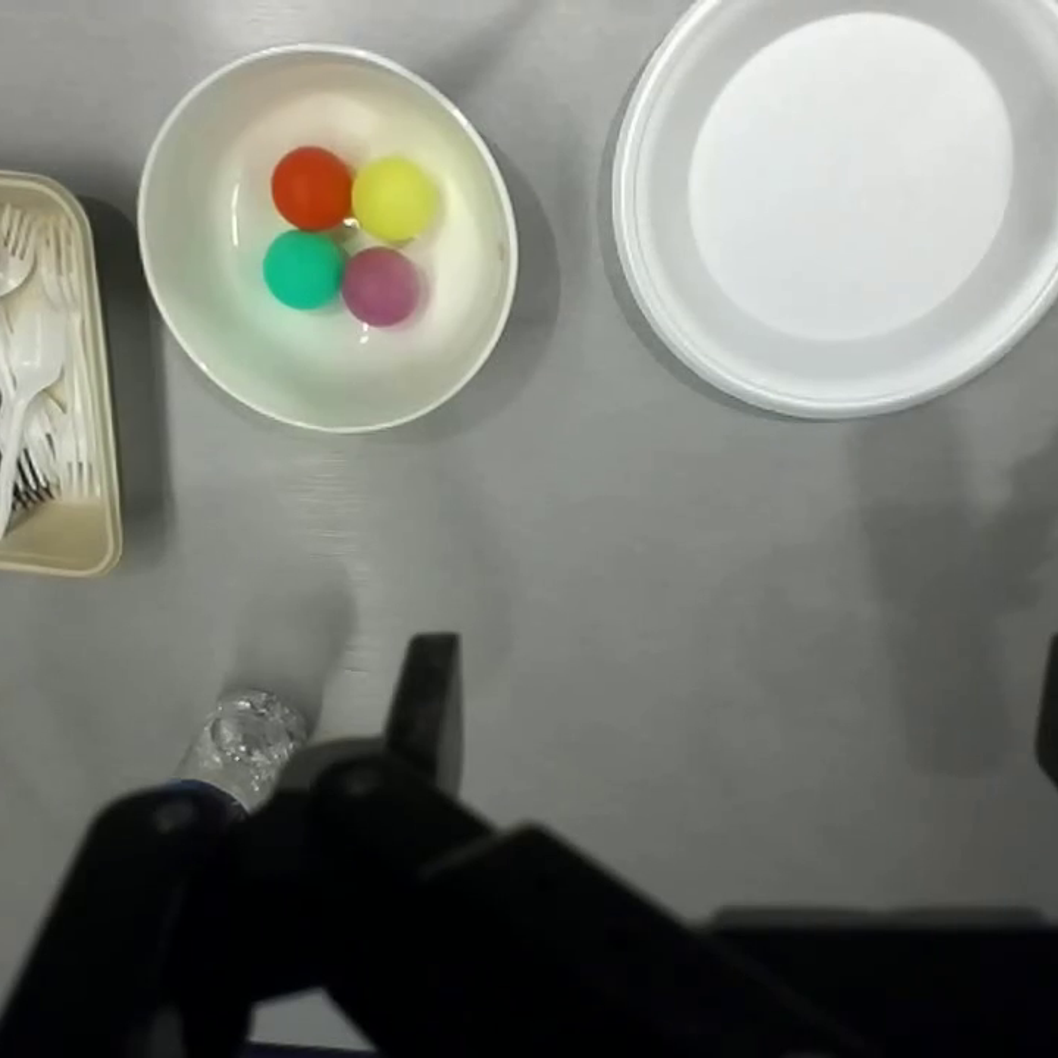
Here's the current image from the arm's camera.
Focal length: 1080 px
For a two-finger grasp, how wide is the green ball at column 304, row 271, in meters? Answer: 0.038 meters.
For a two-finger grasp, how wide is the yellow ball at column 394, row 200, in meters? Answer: 0.043 meters.
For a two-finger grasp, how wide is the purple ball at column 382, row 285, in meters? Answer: 0.041 meters.
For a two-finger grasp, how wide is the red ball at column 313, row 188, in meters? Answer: 0.038 meters.
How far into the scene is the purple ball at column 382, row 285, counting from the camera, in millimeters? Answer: 530 millimeters.
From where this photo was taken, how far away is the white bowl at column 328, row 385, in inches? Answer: 21.8 inches.
